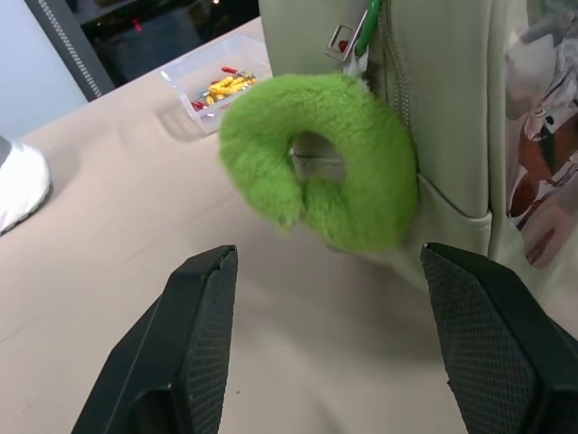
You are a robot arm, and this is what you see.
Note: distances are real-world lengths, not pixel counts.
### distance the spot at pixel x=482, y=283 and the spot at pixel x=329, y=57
4 inches

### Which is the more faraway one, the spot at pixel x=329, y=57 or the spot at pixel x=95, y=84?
the spot at pixel x=95, y=84

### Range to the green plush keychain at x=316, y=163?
6 inches

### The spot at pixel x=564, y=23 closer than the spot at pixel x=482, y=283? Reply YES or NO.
NO

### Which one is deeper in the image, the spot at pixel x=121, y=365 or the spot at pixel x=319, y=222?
the spot at pixel x=319, y=222

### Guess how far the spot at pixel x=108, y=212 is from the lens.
13 inches

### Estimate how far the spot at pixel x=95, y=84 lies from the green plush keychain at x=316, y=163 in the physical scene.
32 inches

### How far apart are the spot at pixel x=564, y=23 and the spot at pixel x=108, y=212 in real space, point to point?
12 inches

